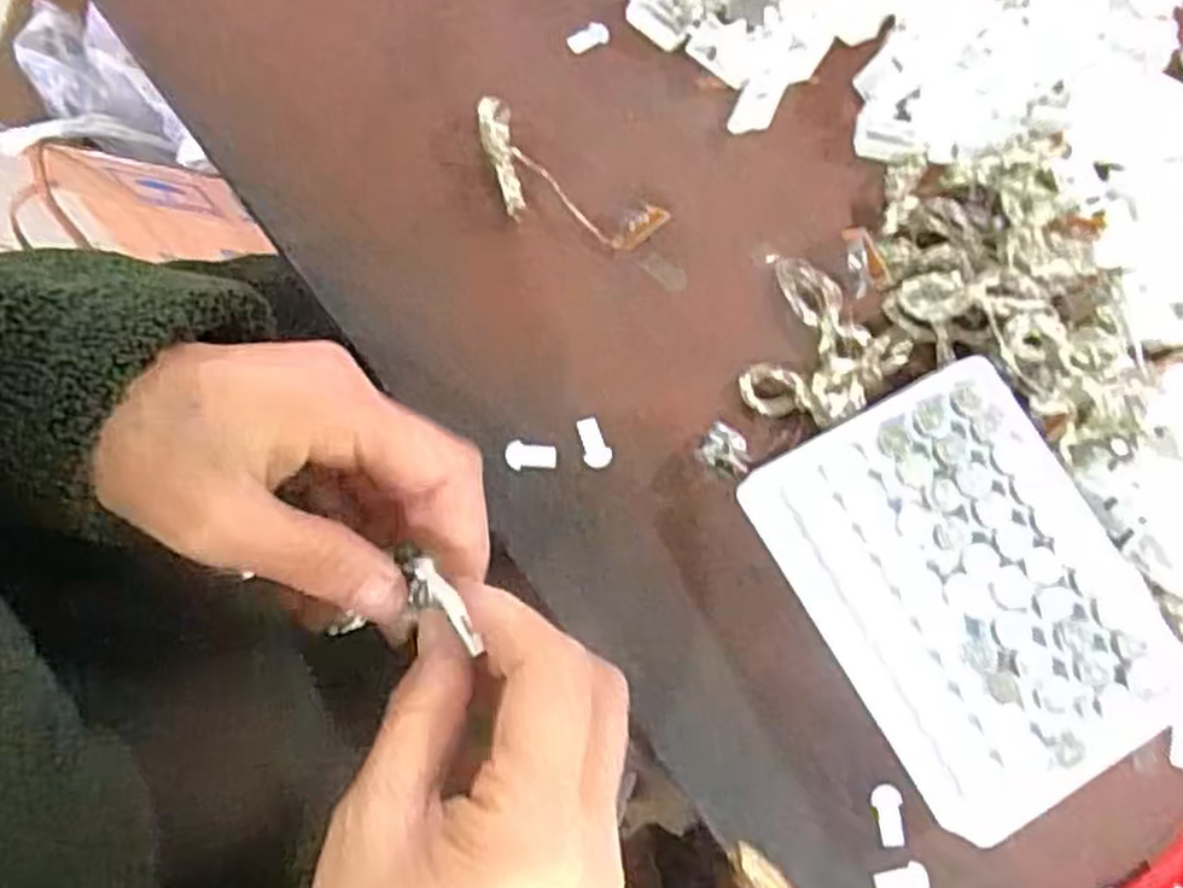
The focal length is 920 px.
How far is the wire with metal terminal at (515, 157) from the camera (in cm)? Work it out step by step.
Endpoints: (476, 107), (660, 229)
True span ≈ 8.2 cm
Span in pixels = √((660 − 476)² + (229 − 107)²) = 221 px
Distance = focal length × true span / span in pixels = 920 × 8.2 / 221 = 34.1 cm
